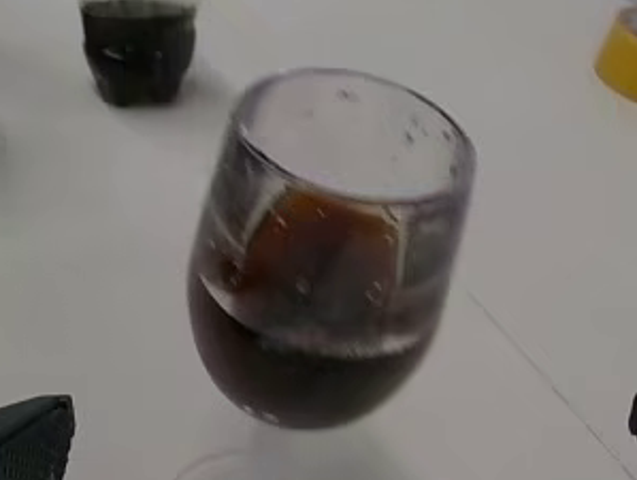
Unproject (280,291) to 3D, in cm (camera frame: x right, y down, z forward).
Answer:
(-0.9, 1.2, 19.5)

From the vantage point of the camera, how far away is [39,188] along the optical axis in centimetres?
42.5

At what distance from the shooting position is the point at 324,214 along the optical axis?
7.31 inches

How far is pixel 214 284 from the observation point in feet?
0.676

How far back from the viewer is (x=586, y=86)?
629 millimetres

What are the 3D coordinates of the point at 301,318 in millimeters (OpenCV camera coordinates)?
(-4, 19, 196)

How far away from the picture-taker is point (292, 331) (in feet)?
0.650

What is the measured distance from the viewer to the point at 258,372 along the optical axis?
8.18 inches

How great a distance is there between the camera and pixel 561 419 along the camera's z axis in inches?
14.93

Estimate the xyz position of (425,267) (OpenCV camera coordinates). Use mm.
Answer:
(25, 7, 200)

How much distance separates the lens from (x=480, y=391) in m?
0.384

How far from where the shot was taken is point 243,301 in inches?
7.90
